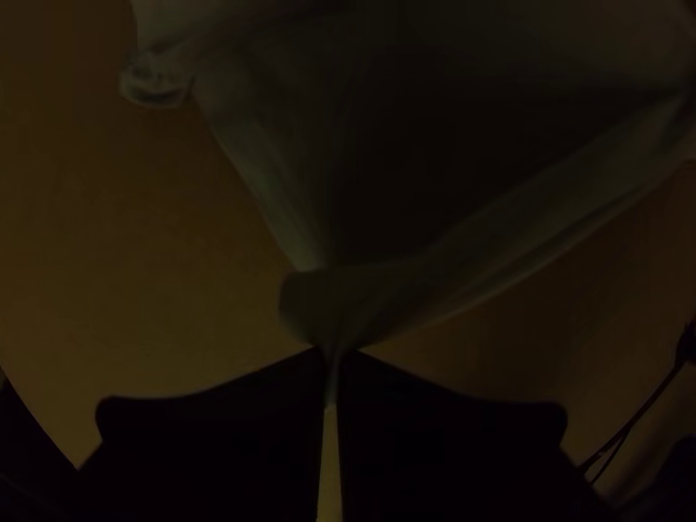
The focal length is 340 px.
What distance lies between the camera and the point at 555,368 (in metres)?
0.201

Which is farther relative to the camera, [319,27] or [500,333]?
[500,333]

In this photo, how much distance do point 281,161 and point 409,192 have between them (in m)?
0.061

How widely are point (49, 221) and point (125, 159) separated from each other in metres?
0.075

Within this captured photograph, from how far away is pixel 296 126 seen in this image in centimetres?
14.3

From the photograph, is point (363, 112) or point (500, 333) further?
point (500, 333)

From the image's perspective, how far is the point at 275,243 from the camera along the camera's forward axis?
0.166m

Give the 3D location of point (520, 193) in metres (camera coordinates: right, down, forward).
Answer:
(0.093, -0.036, 0.160)

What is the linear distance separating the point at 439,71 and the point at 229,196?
0.405ft

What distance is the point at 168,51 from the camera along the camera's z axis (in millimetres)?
125

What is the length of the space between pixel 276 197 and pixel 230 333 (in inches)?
3.09

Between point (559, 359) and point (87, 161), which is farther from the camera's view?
point (559, 359)

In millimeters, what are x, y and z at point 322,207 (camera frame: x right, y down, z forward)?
(-12, -25, 153)

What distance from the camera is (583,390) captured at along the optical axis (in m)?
0.209

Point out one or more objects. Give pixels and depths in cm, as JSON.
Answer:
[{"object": "shirt", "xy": [506, 227], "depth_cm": 16.2}]

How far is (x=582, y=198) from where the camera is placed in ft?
0.543

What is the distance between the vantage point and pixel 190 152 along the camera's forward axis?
0.155 metres

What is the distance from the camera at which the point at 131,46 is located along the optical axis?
138mm
